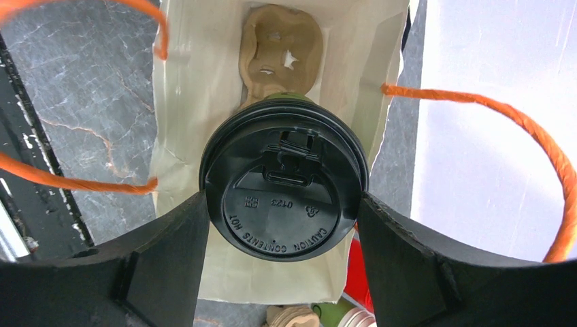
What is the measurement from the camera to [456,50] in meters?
0.637

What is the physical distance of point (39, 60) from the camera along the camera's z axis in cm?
27.9

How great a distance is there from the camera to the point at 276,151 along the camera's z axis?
131 mm

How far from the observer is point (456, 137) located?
0.697 metres

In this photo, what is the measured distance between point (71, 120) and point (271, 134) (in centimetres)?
28.5

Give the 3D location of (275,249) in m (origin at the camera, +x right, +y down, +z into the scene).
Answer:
(-0.006, 0.044, 0.152)

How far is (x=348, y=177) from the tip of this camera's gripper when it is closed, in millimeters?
34

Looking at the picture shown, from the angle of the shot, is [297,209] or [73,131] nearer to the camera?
[297,209]

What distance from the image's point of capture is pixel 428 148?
2.493ft

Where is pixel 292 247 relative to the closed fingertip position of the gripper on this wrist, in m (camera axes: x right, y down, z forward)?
(0.004, 0.026, 0.003)

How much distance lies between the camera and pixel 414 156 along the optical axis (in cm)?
76.2

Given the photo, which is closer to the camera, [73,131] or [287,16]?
[287,16]

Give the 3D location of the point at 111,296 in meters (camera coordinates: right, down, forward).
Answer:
(-0.038, 0.029, 0.063)

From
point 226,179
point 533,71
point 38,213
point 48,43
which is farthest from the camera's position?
point 533,71

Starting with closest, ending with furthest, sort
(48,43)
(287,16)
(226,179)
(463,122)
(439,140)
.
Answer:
1. (226,179)
2. (287,16)
3. (48,43)
4. (463,122)
5. (439,140)

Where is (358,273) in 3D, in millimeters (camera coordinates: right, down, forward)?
(133, 203, 547)

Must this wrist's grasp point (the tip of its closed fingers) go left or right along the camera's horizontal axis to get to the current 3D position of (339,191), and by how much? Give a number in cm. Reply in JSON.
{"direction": "right", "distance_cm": 2.6}

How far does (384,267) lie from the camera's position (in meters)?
0.105

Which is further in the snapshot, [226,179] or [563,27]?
[563,27]

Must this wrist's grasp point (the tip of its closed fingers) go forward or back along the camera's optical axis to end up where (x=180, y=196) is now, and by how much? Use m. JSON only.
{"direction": "forward", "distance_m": 0.095}

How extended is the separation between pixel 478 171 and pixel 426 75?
0.256 meters

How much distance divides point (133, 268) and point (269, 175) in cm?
7.4

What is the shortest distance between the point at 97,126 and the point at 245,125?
0.270m

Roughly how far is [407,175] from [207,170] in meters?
0.719

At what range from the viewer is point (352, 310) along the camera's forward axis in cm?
57.4

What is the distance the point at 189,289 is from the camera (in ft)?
0.366

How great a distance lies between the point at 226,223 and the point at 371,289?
0.243 ft
